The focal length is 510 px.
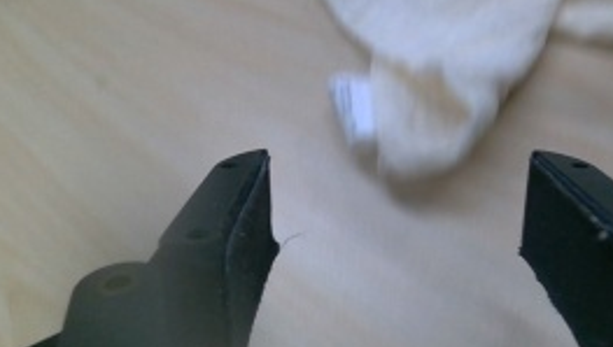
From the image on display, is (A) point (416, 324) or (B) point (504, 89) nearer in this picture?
(A) point (416, 324)

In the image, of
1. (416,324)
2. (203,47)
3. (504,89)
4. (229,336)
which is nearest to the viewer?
(229,336)

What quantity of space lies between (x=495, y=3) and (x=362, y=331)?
0.127m

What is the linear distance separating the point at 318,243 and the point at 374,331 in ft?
0.112

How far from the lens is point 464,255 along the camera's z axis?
148 millimetres

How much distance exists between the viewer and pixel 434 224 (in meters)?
0.156

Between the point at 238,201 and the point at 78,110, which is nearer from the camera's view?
the point at 238,201

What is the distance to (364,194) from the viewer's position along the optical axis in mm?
169

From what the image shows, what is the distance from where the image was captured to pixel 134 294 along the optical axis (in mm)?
68

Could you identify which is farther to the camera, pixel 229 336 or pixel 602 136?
pixel 602 136

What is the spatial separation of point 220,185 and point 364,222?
0.271ft

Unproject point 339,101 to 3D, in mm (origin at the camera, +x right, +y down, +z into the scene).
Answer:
(12, -25, 175)

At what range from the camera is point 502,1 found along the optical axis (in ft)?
0.598

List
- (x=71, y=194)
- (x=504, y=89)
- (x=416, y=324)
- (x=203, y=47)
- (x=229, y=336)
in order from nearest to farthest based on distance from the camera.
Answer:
(x=229, y=336) → (x=416, y=324) → (x=504, y=89) → (x=71, y=194) → (x=203, y=47)

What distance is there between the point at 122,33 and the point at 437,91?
17.0 centimetres

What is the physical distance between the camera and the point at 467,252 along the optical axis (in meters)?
0.149

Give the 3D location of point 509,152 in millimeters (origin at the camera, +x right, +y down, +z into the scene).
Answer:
(67, -7, 162)

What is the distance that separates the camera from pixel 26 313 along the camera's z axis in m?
0.182

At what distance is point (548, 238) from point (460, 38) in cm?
10.9

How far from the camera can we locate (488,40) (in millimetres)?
174

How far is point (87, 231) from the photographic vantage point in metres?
0.195

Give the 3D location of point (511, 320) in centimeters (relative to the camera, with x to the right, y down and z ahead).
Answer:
(5.6, 4.0, 13.5)

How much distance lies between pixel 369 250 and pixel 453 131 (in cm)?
4.7
